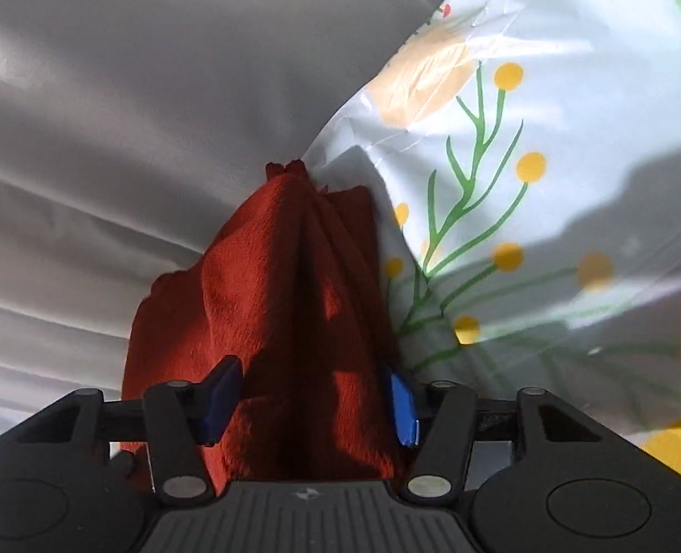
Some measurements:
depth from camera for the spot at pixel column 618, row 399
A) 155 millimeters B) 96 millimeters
B)
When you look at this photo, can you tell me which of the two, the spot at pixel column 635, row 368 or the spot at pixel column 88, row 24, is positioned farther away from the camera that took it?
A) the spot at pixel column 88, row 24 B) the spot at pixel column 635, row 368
A)
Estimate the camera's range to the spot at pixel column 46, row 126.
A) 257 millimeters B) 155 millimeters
A)
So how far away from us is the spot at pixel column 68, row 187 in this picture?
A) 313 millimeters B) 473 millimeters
A)
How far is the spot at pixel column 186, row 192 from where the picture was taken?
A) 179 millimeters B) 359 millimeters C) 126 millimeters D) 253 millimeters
B)
